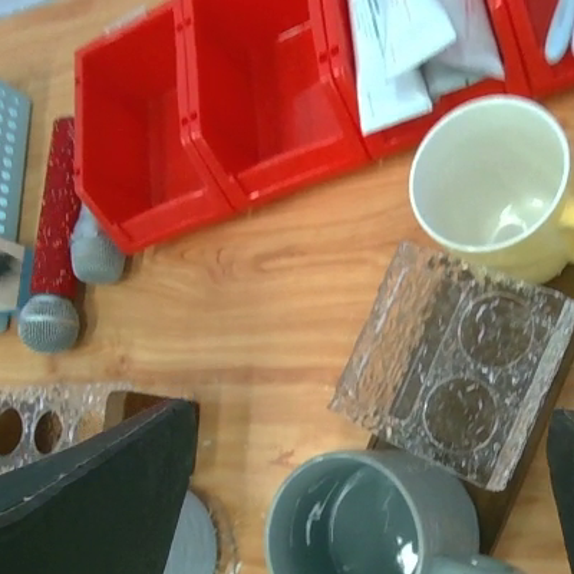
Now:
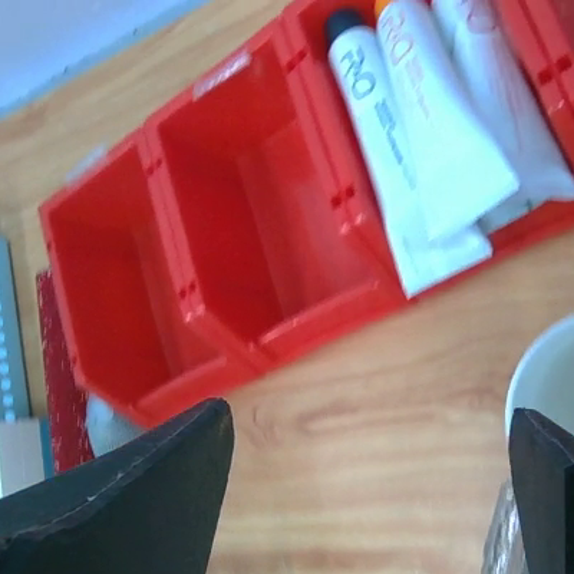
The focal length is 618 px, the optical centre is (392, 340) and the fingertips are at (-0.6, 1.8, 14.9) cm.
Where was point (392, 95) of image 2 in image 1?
out of view
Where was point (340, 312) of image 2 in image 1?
[309, 159]
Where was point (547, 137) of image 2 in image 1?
[487, 30]
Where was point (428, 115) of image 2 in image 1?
out of view
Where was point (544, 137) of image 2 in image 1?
[485, 30]
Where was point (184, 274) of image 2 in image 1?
[189, 104]
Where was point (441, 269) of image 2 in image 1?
[392, 115]
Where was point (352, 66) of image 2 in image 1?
out of view
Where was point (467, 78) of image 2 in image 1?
out of view
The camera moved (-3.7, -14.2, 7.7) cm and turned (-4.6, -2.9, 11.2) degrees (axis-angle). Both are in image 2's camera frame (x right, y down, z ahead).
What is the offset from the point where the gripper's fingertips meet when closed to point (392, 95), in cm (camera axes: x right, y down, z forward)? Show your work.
Match in image 1: out of view, so can't triangulate
Depth ≈ 32.6 cm
Right of the camera = (x - centre x) · depth / focal length = (392 - 392) · 32.6 / 618 = 0.0 cm
Down from the camera = (y - centre y) · depth / focal length = (95 - 340) · 32.6 / 618 = -12.9 cm
Offset = (right, down, depth) - fingertips = (0.0, -12.9, 32.6) - (-0.6, 1.8, 14.9) = (0.6, -14.7, 17.7) cm
Between the fingers? no
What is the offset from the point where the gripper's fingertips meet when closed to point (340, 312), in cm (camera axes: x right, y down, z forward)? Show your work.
Match in image 1: (309, 159)
Lens distortion: small
With the camera's turn undone = (309, 159) rotated by (4.6, 2.9, -11.2) degrees = (300, 123)
Disparity in y = 123 - 312 = -189 px
Pixels from centre = 123 - 340 = -217 px
Depth = (focal length · move down - pixels from centre · move ahead) / disparity = (618 · (-14.2) - (-217) · 7.7) / (-189) = (-8775.6 - (-1670.9)) / (-189) = -7104.7 / (-189) = 37.6 cm
Right of the camera = (x - centre x) · depth / focal length = (340 - 392) · 37.6 / 618 = -3.2 cm
Down from the camera = (y - centre y) · depth / focal length = (312 - 340) · 37.6 / 618 = -1.7 cm
Offset = (right, down, depth) - fingertips = (-3.2, -1.7, 37.6) - (-0.6, 1.8, 14.9) = (-2.6, -3.5, 22.7) cm
Between the fingers? no
